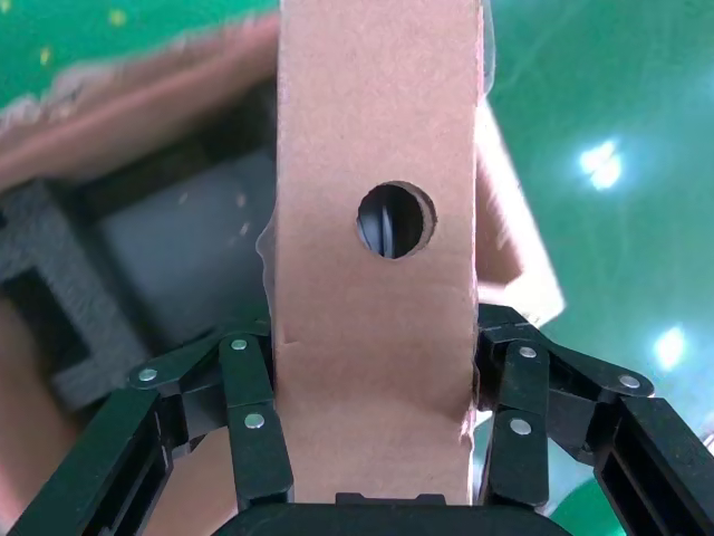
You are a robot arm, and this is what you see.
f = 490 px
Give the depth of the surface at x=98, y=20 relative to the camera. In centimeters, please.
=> About 46.9cm from the camera.
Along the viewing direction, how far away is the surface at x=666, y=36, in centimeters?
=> Roughly 66.9cm from the viewpoint.
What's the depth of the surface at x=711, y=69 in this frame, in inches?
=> 27.5in, roughly.
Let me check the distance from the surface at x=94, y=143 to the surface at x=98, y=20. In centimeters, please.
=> That's roughly 17.8cm.
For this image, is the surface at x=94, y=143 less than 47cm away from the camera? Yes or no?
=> Yes
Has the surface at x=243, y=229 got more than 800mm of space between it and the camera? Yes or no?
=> No
